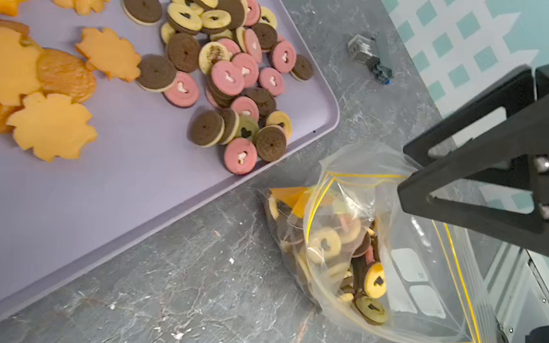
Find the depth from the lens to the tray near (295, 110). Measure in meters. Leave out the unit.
0.369
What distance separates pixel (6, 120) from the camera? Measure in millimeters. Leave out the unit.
224
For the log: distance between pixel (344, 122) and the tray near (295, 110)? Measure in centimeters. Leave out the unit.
8.0
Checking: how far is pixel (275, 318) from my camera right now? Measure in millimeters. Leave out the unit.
277
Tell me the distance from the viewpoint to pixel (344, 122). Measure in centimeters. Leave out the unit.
41.5
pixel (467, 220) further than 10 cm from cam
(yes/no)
Yes
